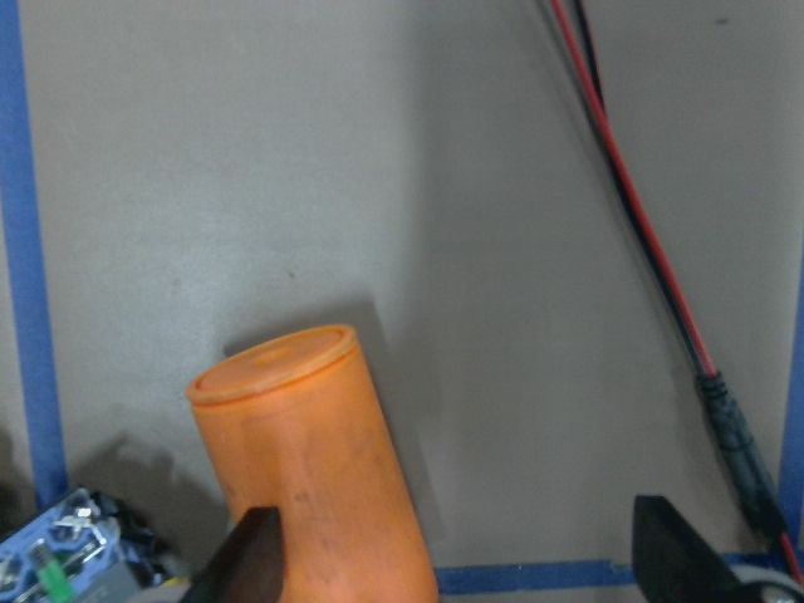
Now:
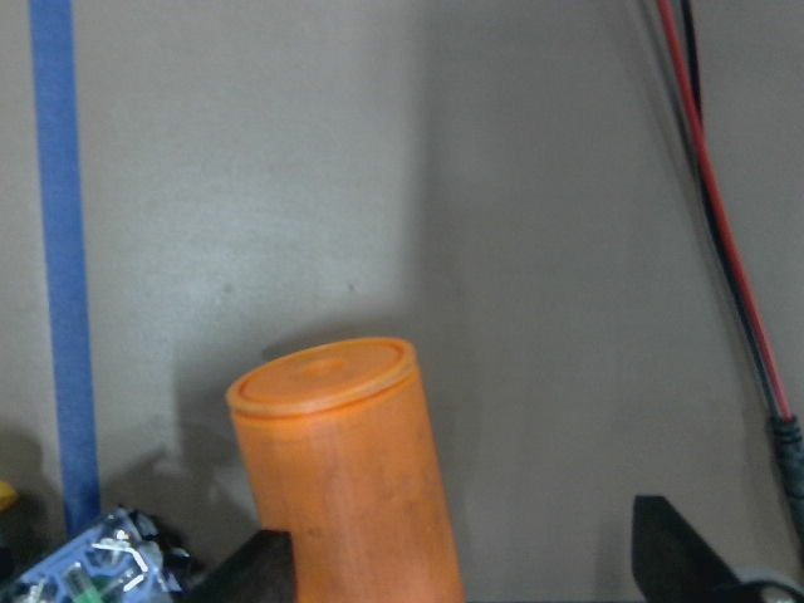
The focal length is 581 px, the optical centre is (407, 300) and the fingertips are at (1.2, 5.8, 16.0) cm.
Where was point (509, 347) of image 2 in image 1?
[445, 320]
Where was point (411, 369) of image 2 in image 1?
[353, 345]
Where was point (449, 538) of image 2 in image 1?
[406, 497]
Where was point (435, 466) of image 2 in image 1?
[385, 432]
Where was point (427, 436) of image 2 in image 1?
[375, 404]
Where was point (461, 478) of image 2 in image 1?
[416, 442]
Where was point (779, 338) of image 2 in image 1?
[698, 300]
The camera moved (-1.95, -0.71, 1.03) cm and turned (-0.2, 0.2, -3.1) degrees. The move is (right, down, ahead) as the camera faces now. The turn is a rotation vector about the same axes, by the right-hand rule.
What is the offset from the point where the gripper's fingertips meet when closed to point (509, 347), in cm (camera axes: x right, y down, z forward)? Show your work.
Same point in image 1: (445, 320)
Lens distortion: small
With the camera's turn undone = (445, 320) rotated by (0.2, -0.2, 3.1) degrees = (442, 320)
Parallax in x = 442 - 509 = -67 px
Pixels from centre = 442 - 407 = 35 px
Depth = (focal length × move right - pixels from centre × move ahead) / parallax = (581 × (-1.95) - 35 × 1.03) / (-67) = (-1132.95 - 36.05) / (-67) = -1169 / (-67) = 17.4 cm
Right of the camera = (x - centre x) × depth / focal length = (509 - 407) × 17.4 / 581 = 3.1 cm
Down from the camera = (y - centre y) × depth / focal length = (347 - 300) × 17.4 / 581 = 1.4 cm
From the fingertips = (right, down, depth) - fingertips = (3.1, 1.4, 17.4) - (1.2, 5.8, 16.0) = (1.9, -4.4, 1.4) cm
If I closed now, would that point be between the fingertips? no
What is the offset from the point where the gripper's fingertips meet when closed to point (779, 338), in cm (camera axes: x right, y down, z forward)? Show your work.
Same point in image 1: (698, 300)
Lens distortion: small
With the camera's turn undone = (698, 300) rotated by (0.2, -0.2, 3.1) degrees = (695, 314)
Parallax in x = 695 - 779 = -84 px
Pixels from centre = 695 - 407 = 288 px
Depth = (focal length × move right - pixels from centre × move ahead) / parallax = (581 × (-1.95) - 288 × 1.03) / (-84) = (-1132.95 - 296.64) / (-84) = -1429.59 / (-84) = 17.0 cm
Right of the camera = (x - centre x) × depth / focal length = (779 - 407) × 17.0 / 581 = 10.9 cm
Down from the camera = (y - centre y) × depth / focal length = (338 - 300) × 17.0 / 581 = 1.1 cm
From the fingertips = (right, down, depth) - fingertips = (10.9, 1.1, 17.0) - (1.2, 5.8, 16.0) = (9.7, -4.7, 1.0) cm
If I closed now, would that point be between the fingertips? no
